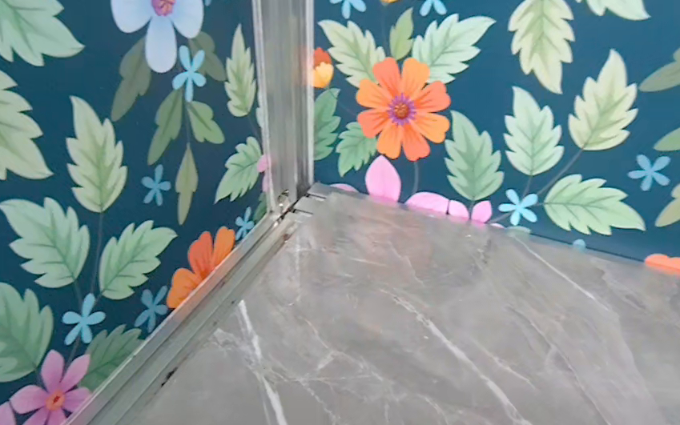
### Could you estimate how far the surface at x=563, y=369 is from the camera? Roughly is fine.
0.34 metres.

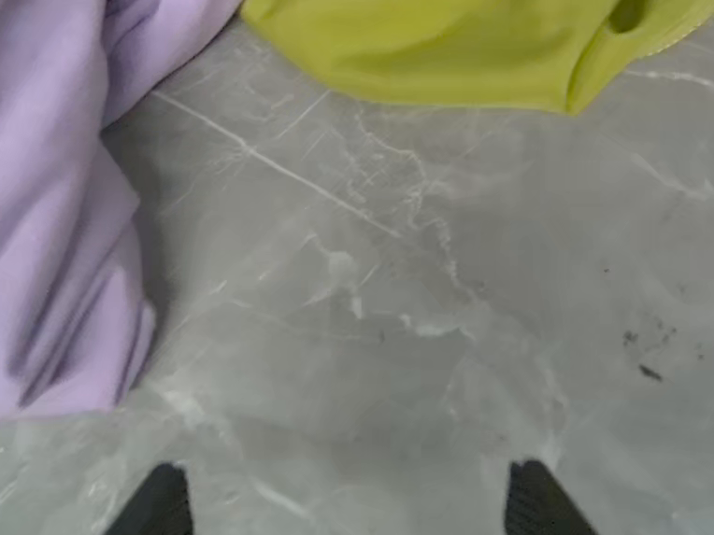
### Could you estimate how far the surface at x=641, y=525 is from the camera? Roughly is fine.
0.22 metres.

